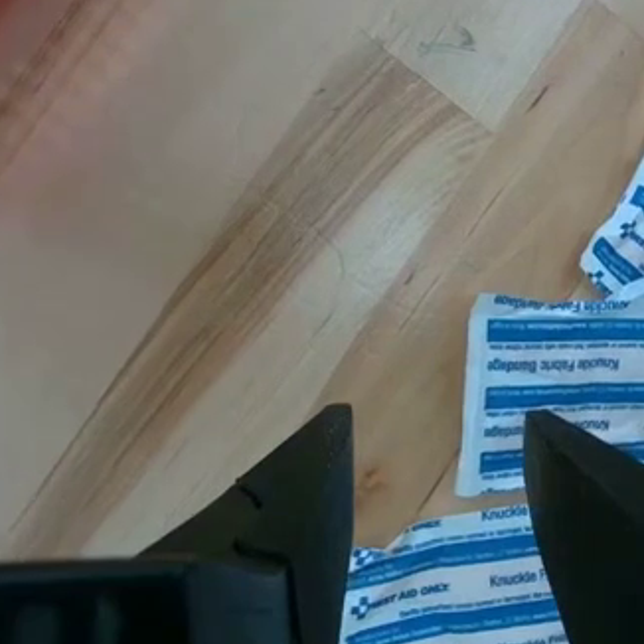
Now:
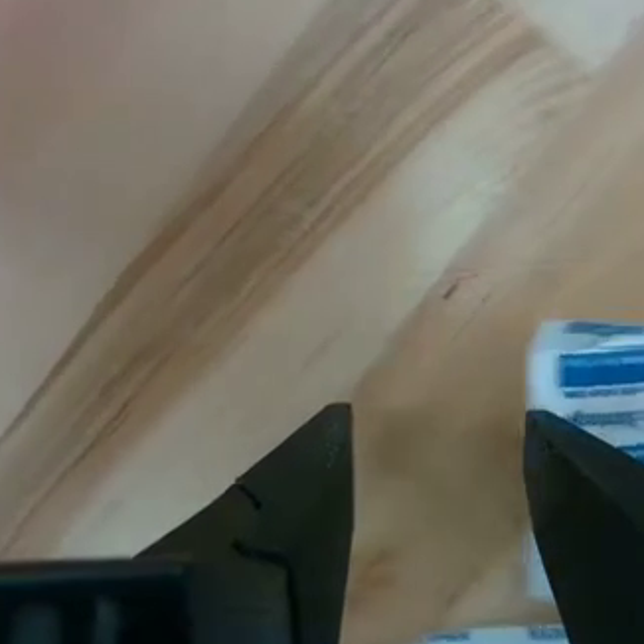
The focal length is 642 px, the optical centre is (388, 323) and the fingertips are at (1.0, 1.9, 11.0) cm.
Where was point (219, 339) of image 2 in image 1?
[254, 319]
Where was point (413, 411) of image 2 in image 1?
[392, 360]
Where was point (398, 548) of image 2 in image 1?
[386, 460]
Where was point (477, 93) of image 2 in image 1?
[417, 146]
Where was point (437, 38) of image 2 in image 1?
[389, 111]
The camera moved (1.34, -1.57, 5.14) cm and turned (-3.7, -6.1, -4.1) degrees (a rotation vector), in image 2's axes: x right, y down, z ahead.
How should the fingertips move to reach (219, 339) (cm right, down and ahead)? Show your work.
Same point in image 1: (254, 319)
Lens distortion: small
Corrected for the turn = (254, 319) rotated by (3.7, 6.1, 4.1) degrees = (326, 271)
Shift in x = 326 - 219 = 107 px
Pixels from centre = 326 - 388 = -62 px
Depth = (focal length × move right - pixels from centre × move ahead) / shift = (642 × 1.34 - (-62) × 5.14) / 107 = (860.28 - (-318.68)) / 107 = 1178.96 / 107 = 11.0 cm
Right of the camera = (x - centre x) × depth / focal length = (219 - 388) × 11.0 / 642 = -2.9 cm
Down from the camera = (y - centre y) × depth / focal length = (339 - 323) × 11.0 / 642 = 0.3 cm
Offset = (right, down, depth) - fingertips = (-2.9, 0.3, 11.0) - (1.0, 1.9, 11.0) = (-3.9, -1.6, 0.0) cm
Would the fingertips close on that exact spot? maybe
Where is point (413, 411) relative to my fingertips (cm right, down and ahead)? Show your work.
Same point in image 1: (392, 360)
Lens distortion: small
Corrected for the turn = (392, 360) rotated by (3.7, 6.1, 4.1) degrees = (459, 321)
Shift in y = 321 - 411 = -90 px
Pixels from centre = 321 - 323 = -2 px
Depth = (focal length × move down - pixels from centre × move ahead) / shift = (642 × (-1.57) - (-2) × 5.14) / (-90) = (-1007.94 - (-10.28)) / (-90) = -997.66 / (-90) = 11.1 cm
Right of the camera = (x - centre x) × depth / focal length = (413 - 388) × 11.1 / 642 = 0.4 cm
Down from the camera = (y - centre y) × depth / focal length = (411 - 323) × 11.1 / 642 = 1.5 cm
Offset = (right, down, depth) - fingertips = (0.4, 1.5, 11.1) - (1.0, 1.9, 11.0) = (-0.6, -0.4, 0.1) cm
Would the fingertips close on that exact spot? yes
